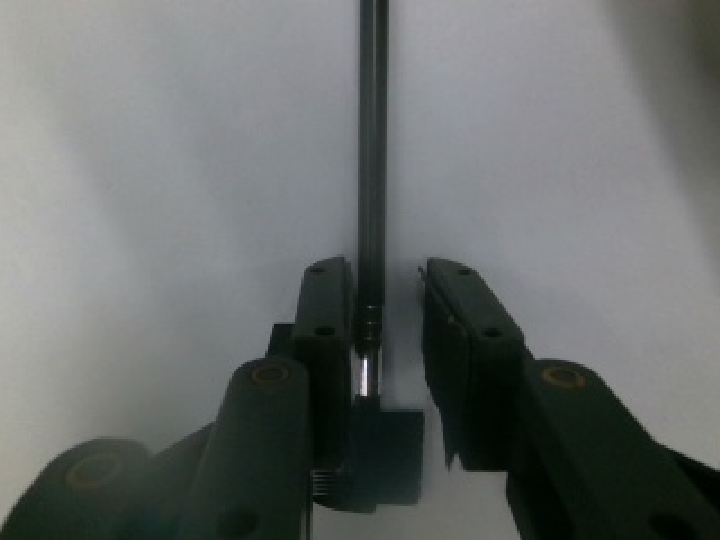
the pen at column 372, row 136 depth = 102 millimeters
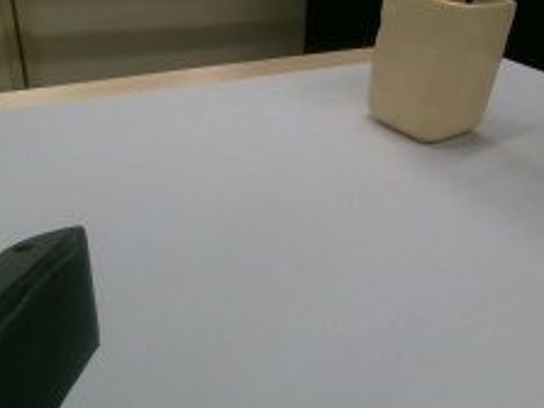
pixel column 108, row 272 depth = 260 millimeters
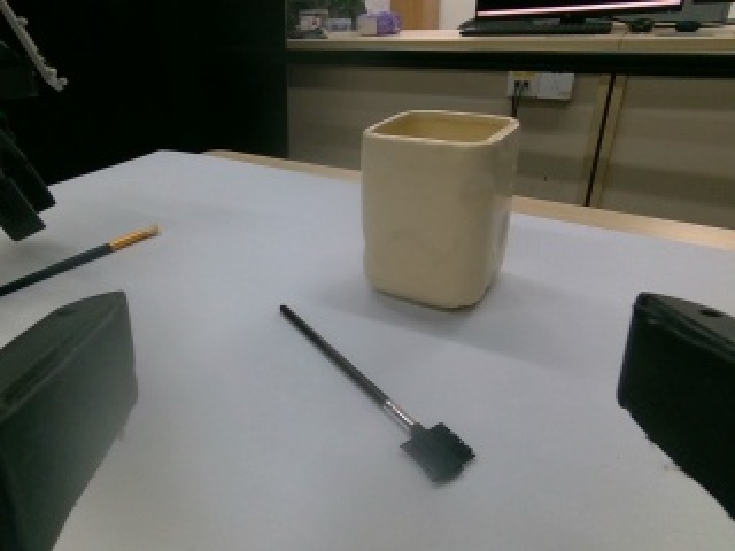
pixel column 694, row 196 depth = 1367 millimeters
